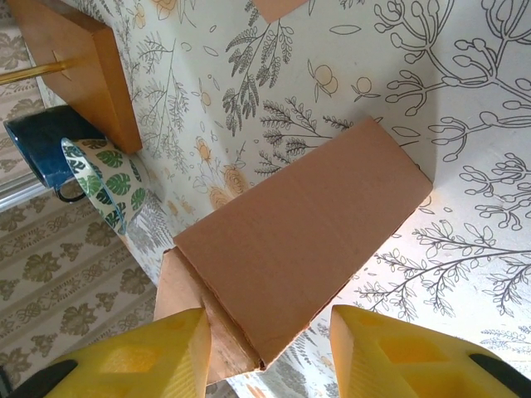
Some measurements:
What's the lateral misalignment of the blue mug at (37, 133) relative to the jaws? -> 25.9 cm left
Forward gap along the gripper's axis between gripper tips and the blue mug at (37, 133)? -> 29.2 cm
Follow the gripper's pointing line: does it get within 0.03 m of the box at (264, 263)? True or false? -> true
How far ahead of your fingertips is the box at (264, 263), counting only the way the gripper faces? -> 0.6 cm
